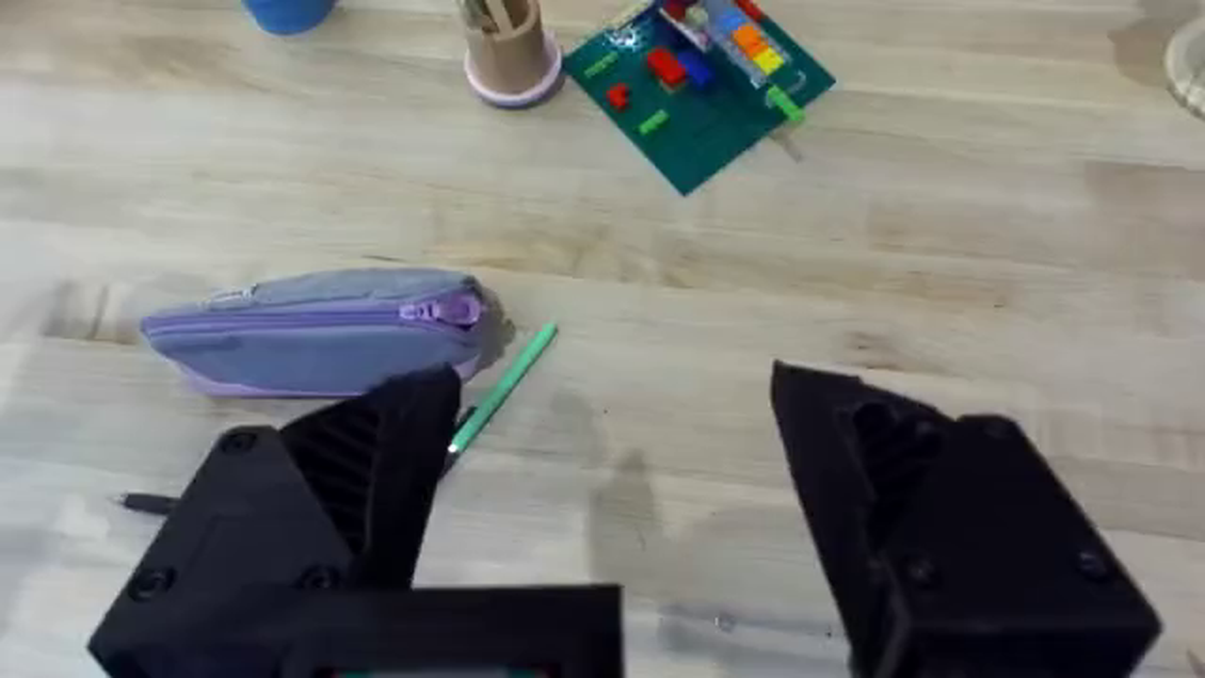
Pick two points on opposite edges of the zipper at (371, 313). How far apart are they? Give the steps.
Physical span ≈ 17.8 cm
Edge pixels: (198, 313), (479, 313)
Apparent span = 479 − 198 = 281 px
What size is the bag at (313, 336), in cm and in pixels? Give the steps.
Physical span ≈ 22.5 cm
Edge pixels: (161, 352), (485, 319)
Apparent span = √((485 − 161)² + (352 − 319)²) = 326 px
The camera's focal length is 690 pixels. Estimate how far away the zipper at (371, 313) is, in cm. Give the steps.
Depth = focal length × physical span ÷ apparent span = 690 × 17.8 ÷ 281 = 43.7 cm
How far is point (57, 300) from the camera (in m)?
0.536
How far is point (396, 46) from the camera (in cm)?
58.6
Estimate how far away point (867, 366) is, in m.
0.486
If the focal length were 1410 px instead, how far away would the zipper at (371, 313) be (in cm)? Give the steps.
Depth = focal length × physical span ÷ apparent span = 1410 × 17.8 ÷ 281 = 89.3 cm
